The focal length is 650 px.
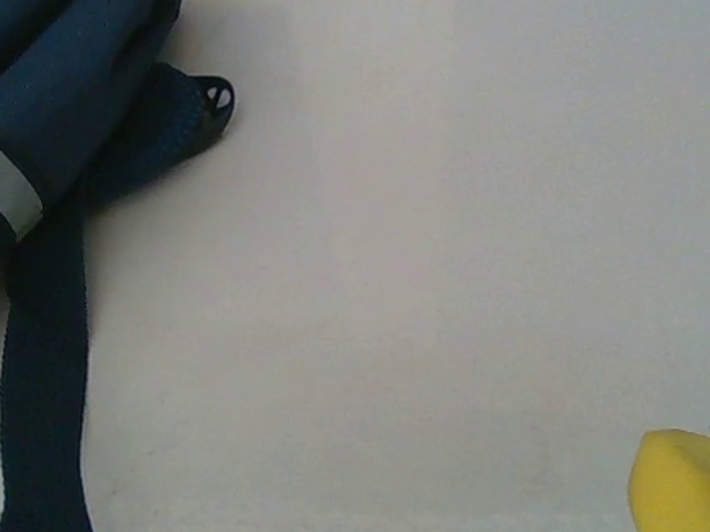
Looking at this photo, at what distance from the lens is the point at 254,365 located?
0.173m

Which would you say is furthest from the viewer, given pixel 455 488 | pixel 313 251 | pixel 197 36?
pixel 197 36

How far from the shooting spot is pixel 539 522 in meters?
0.147

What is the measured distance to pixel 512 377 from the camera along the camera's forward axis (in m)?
0.167

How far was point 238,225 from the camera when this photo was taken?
201 millimetres

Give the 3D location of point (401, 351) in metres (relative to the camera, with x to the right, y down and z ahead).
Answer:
(0.012, 0.022, 0.173)

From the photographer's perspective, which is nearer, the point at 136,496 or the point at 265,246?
the point at 136,496

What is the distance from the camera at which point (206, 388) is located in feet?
0.558

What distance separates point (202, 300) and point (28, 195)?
0.183 ft

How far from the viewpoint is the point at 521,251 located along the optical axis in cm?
18.8

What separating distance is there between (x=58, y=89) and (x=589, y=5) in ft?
0.651

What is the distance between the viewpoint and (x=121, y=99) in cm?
19.0

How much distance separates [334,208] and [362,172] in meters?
0.017

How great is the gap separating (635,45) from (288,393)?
177mm

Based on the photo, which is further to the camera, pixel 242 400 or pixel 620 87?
pixel 620 87

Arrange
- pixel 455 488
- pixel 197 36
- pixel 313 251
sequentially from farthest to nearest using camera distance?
1. pixel 197 36
2. pixel 313 251
3. pixel 455 488

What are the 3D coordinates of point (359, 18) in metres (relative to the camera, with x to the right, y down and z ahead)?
(0.002, -0.101, 0.259)

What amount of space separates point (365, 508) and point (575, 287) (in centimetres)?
8.1

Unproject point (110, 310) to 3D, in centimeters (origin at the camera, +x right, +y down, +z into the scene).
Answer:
(-7.3, 1.3, 18.7)

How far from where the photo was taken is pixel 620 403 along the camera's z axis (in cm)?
16.1

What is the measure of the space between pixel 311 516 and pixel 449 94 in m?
0.148

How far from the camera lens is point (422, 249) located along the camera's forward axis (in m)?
0.191

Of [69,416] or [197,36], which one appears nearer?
[69,416]
